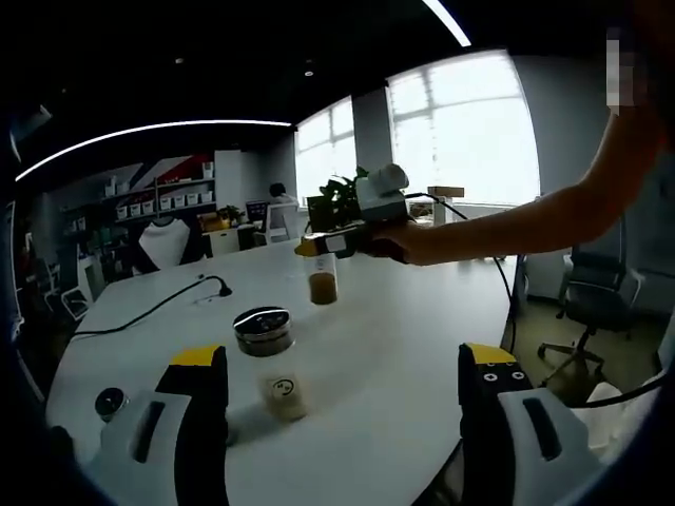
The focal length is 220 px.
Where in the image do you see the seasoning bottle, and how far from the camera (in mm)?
(323,287), 374 mm

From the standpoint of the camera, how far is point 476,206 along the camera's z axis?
6.427ft

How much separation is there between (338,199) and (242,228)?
2.228 m

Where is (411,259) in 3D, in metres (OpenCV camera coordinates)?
(0.091, 0.013, 0.292)

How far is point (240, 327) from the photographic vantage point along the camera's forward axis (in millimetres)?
164

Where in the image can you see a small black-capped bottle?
[109, 403]

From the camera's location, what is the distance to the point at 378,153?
2667mm

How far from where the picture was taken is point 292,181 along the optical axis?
4293 mm

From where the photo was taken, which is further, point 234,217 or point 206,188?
point 206,188

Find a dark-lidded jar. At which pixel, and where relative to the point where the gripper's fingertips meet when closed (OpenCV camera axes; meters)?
(264, 329), offset (-0.062, 0.013, 0.038)

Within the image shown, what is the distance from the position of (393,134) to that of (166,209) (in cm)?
446.5

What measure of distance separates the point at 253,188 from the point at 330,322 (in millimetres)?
5252

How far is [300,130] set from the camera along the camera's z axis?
3883mm

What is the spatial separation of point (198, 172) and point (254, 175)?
1416 millimetres

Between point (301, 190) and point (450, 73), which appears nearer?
point (450, 73)

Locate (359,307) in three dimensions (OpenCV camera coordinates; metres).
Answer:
(0.030, 0.116, 0.442)

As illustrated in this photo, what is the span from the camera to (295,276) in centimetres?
65.3

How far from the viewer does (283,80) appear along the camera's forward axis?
2355mm

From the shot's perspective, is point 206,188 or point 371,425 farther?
point 206,188

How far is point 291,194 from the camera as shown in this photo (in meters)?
4.416

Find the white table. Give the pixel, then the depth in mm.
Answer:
[401,348], 299 mm
